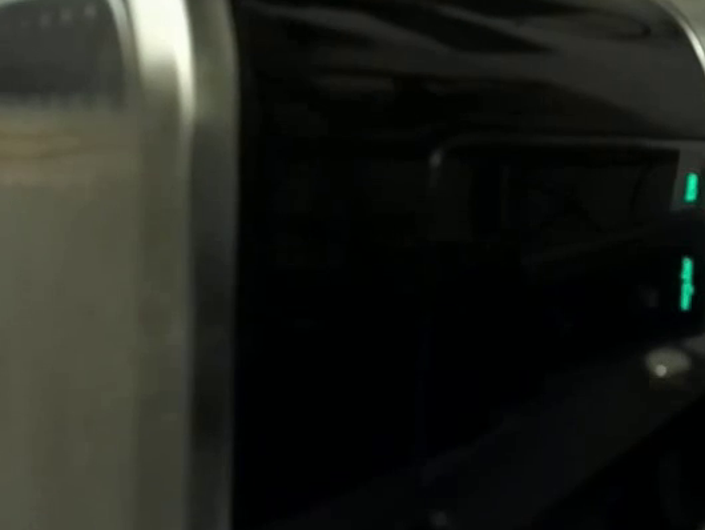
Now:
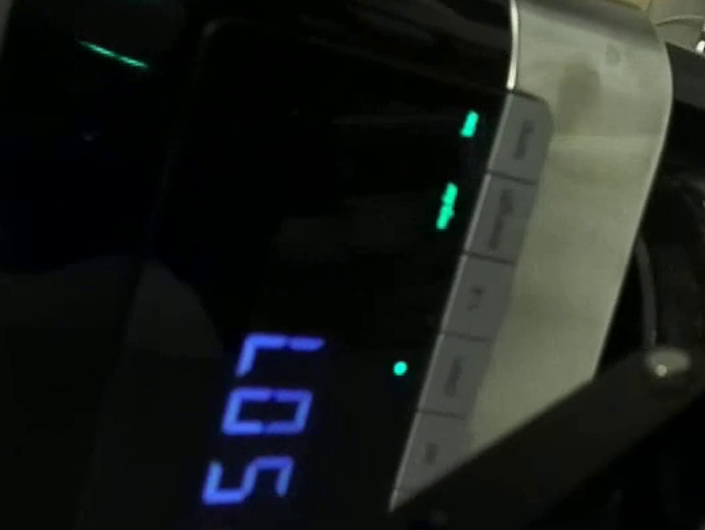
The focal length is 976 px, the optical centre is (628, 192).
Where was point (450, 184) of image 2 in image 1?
[685, 258]
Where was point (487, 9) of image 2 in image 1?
[674, 57]
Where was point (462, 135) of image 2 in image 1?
[686, 201]
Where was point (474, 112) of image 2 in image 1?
[692, 174]
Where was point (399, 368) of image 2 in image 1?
hidden
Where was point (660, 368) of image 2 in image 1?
on the gripper
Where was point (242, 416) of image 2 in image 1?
out of view
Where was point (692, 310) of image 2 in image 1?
out of view
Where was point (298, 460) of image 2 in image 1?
out of view
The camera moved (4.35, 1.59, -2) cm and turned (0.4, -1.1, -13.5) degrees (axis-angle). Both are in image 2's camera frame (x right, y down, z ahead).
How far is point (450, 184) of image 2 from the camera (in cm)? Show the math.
Same point in image 1: (685, 258)
Lens distortion: small
With the camera's turn undone = (685, 258) rotated by (-0.4, 1.1, 13.5) degrees = (686, 279)
Disparity in x = 686 - 450 = 236 px
Pixels from centre = 686 - 628 = 58 px
Depth = (focal length * move right - pixels from centre * move ahead) / disparity = (976 * 4.35 - 58 * (-2)) / 236 = (4245.6 - (-116)) / 236 = 4361.6 / 236 = 18.5 cm
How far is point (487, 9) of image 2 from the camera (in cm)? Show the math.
Same point in image 1: (674, 57)
Lens distortion: small
With the camera's turn undone = (674, 57) rotated by (-0.4, 1.1, 13.5) degrees = (722, 80)
Disparity in x = 722 - 487 = 235 px
Pixels from centre = 722 - 628 = 94 px
Depth = (focal length * move right - pixels from centre * move ahead) / disparity = (976 * 4.35 - 94 * (-2)) / 235 = (4245.6 - (-188)) / 235 = 4433.6 / 235 = 18.9 cm
